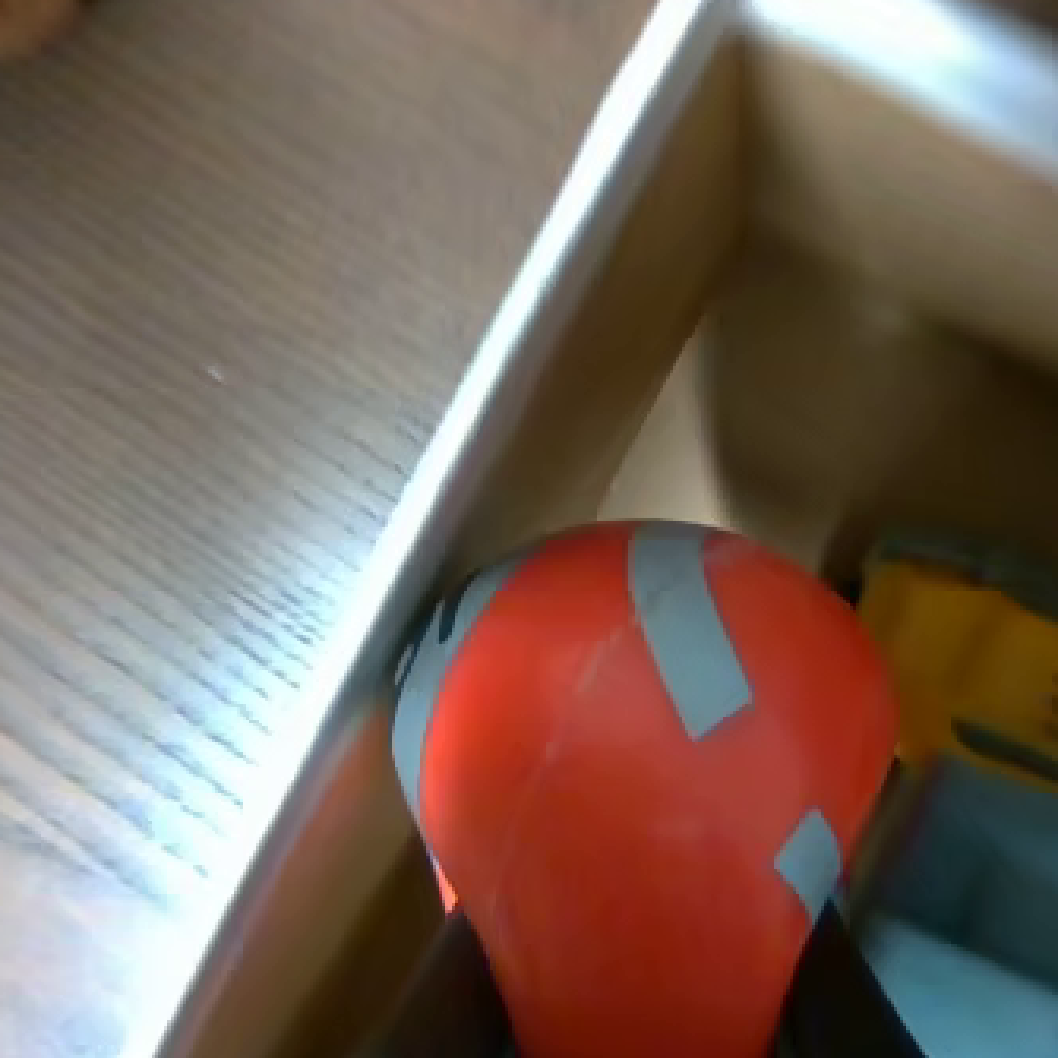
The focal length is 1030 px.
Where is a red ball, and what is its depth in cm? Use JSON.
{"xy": [642, 699], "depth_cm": 7.5}
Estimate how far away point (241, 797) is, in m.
0.19
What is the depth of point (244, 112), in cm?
18.0
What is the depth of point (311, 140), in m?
0.18
